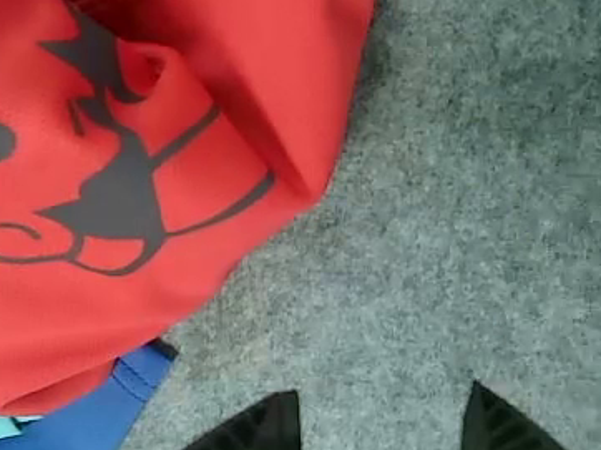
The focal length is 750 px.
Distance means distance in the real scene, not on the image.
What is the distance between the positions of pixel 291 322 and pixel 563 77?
11.2 centimetres

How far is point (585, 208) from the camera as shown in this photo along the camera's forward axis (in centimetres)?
22.7

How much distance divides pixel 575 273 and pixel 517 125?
0.162 ft

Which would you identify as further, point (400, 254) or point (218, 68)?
point (400, 254)

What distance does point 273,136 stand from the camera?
0.185m

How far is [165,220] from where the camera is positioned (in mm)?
174

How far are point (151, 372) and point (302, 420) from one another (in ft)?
0.169

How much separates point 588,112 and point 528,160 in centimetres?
2.2

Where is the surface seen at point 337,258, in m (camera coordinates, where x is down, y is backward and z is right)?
(0.011, -0.237, 0.012)

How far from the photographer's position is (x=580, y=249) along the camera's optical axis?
0.749ft

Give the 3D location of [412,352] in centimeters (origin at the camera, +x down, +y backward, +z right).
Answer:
(4.1, -23.7, 3.6)

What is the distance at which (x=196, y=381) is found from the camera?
0.247 meters

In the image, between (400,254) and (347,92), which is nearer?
(347,92)

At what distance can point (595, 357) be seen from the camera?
0.231m

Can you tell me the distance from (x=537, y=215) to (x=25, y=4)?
151mm

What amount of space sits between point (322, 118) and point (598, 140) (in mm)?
92

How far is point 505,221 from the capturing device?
0.755ft

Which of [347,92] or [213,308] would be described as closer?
[347,92]

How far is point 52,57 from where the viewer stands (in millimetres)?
163

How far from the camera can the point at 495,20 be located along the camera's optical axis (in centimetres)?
22.5

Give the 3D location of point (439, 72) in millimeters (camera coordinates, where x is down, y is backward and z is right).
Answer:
(-46, -228, 42)
